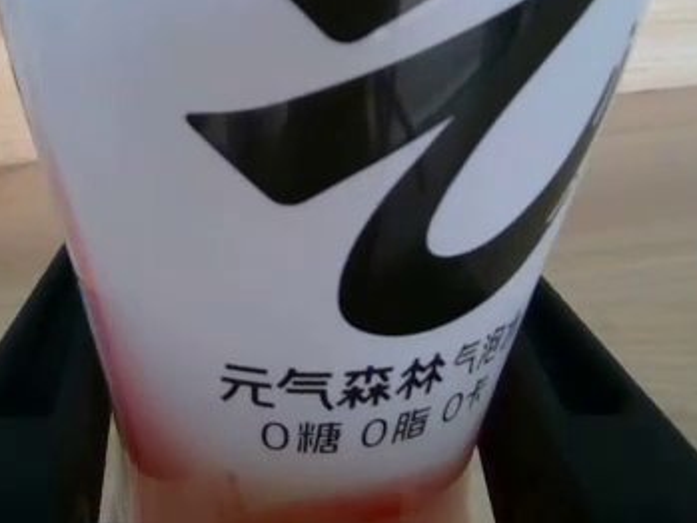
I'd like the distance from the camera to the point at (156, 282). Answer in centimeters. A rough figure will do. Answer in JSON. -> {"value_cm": 6}
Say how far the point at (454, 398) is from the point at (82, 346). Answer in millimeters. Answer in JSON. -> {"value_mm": 49}
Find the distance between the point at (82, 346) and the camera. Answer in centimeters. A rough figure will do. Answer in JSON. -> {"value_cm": 9}
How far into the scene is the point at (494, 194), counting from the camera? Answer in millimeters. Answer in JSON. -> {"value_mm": 63}
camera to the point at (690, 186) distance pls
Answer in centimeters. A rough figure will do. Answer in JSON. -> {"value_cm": 31}
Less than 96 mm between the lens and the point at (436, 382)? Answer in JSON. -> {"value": true}
